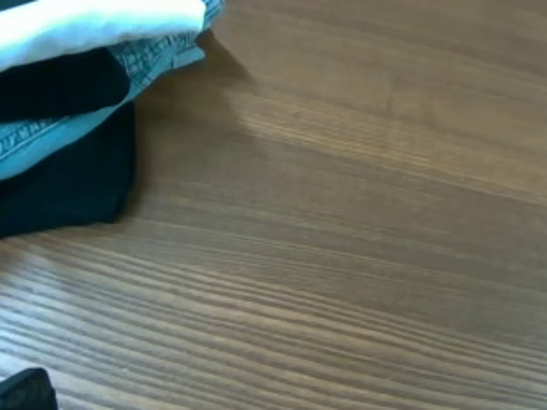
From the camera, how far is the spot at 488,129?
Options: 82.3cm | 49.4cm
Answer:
49.4cm
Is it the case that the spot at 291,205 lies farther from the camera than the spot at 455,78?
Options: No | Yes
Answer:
No
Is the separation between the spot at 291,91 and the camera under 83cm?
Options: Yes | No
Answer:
Yes
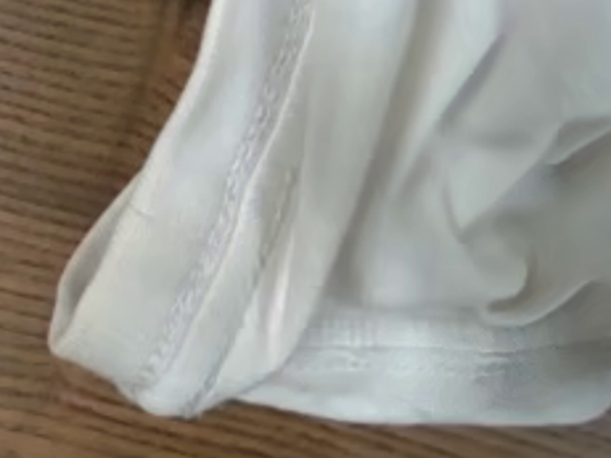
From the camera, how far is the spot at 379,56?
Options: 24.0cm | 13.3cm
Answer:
13.3cm
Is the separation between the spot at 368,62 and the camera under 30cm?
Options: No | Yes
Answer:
Yes
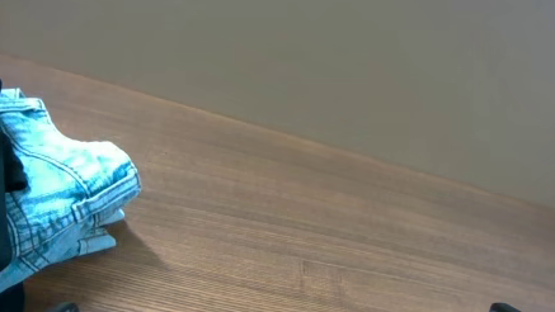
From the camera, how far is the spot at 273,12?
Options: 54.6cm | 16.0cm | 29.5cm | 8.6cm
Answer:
54.6cm
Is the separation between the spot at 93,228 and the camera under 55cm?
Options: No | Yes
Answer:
Yes
